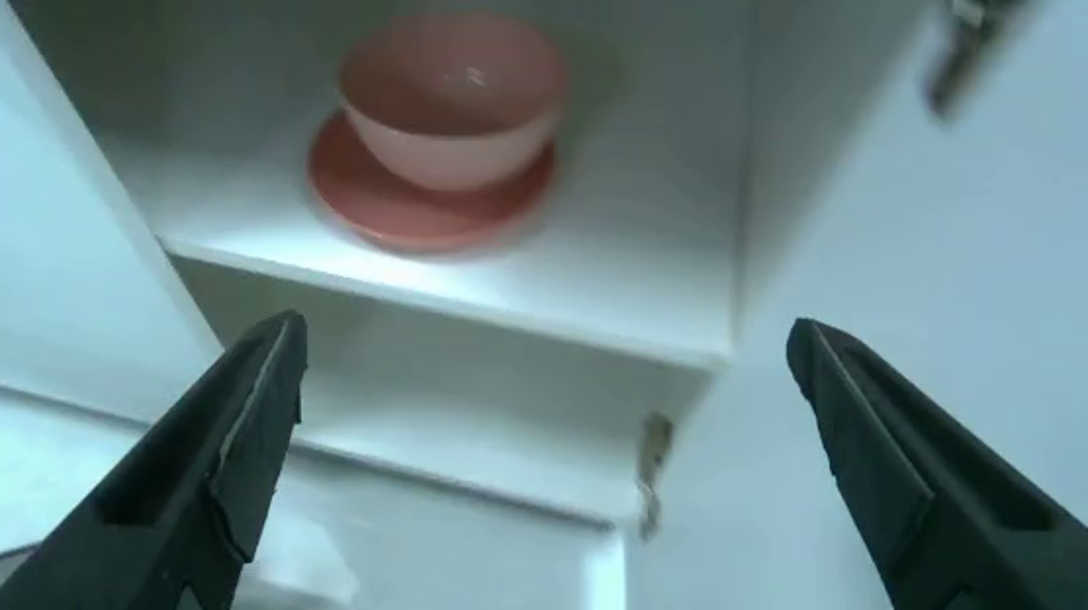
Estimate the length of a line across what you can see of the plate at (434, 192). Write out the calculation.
Real size ≈ 15.7 cm
Opposite edges: (308, 170), (532, 210)
Size in the image = √((532 − 308)² + (210 − 170)²) = 228 px
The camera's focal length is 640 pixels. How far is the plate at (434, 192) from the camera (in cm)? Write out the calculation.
Depth = focal length × real size ÷ size in the image = 640 × 15.7 ÷ 228 = 44.1 cm
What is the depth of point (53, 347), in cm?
49.3
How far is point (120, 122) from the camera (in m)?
0.490
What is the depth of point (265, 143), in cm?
48.4
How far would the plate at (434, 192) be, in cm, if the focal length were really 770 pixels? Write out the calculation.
Depth = focal length × real size ÷ size in the image = 770 × 15.7 ÷ 228 = 53.0 cm
